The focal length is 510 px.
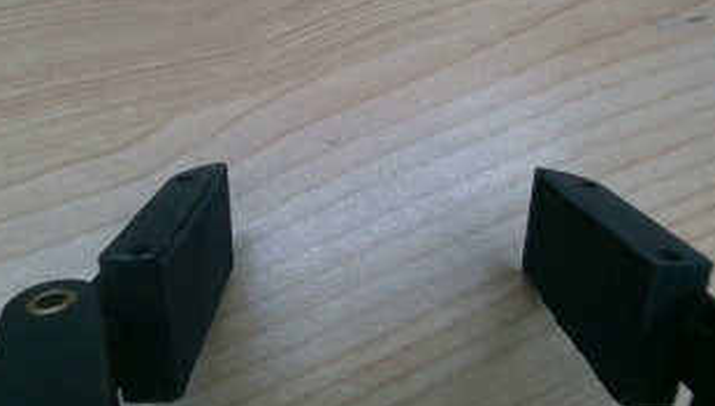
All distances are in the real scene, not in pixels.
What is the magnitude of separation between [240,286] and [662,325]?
74 millimetres

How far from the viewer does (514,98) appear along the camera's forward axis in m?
0.13

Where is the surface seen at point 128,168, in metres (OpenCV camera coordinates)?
(-0.054, -0.008, 0.115)

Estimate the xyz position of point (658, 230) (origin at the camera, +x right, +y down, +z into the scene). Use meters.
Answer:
(0.042, 0.004, 0.072)

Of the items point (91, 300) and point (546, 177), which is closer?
point (91, 300)

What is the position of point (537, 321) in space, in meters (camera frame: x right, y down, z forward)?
(0.037, 0.024, 0.107)

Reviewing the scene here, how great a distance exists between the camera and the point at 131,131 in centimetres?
12.0

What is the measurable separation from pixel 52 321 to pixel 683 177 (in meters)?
0.14

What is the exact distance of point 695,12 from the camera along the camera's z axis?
0.15 metres

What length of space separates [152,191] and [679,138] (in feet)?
0.43

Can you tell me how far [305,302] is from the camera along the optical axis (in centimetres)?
10.5

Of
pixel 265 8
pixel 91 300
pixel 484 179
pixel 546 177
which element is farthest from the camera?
pixel 265 8

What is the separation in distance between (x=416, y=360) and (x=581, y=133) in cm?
7.2

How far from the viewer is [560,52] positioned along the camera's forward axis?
142 mm

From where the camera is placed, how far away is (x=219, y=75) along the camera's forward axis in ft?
0.43

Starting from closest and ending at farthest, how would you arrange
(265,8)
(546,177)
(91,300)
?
(91,300)
(546,177)
(265,8)

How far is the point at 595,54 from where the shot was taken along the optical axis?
0.14 m

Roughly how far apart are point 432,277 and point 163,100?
0.08 m

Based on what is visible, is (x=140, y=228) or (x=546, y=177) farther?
(x=546, y=177)

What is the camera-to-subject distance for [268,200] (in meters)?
0.12

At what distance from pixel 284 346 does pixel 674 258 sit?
0.224ft

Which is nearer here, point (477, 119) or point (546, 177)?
point (546, 177)

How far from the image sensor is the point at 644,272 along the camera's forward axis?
67 mm
